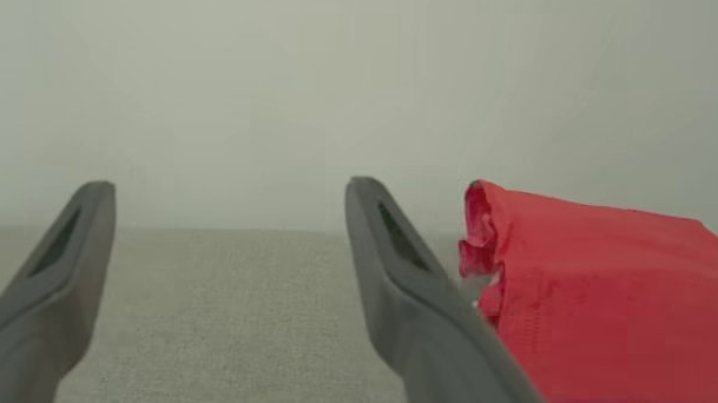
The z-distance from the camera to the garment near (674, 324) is 12 inches.
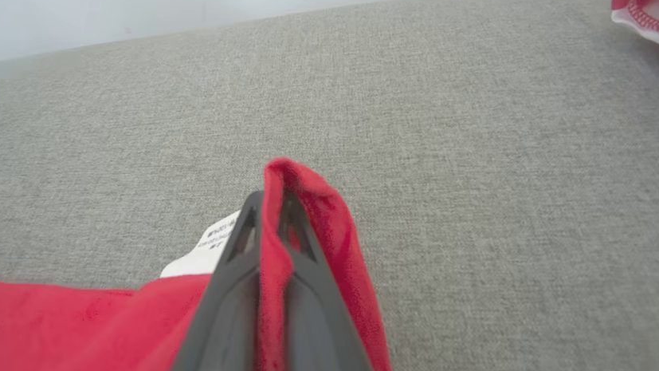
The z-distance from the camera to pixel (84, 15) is 17 inches.
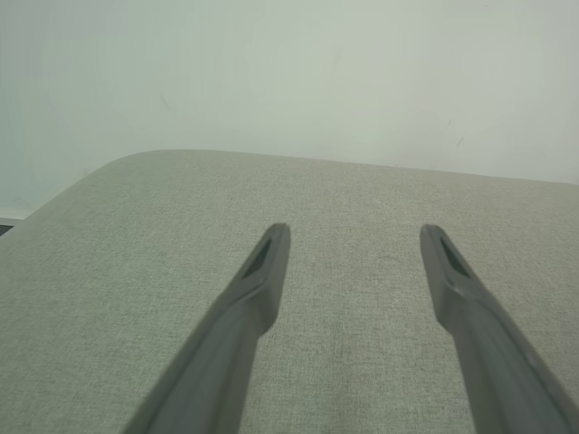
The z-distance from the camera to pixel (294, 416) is 7 inches.
